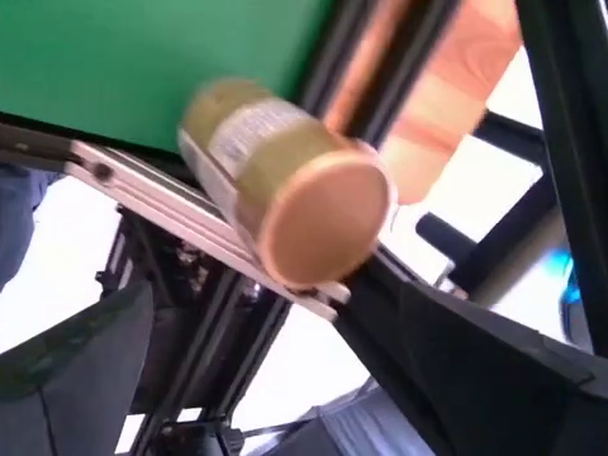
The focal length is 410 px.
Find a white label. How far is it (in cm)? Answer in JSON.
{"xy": [266, 118], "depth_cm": 17.6}
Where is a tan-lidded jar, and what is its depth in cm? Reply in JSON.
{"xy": [298, 185], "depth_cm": 15.1}
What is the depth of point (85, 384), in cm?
7.3
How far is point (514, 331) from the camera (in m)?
0.075
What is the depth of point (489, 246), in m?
0.417
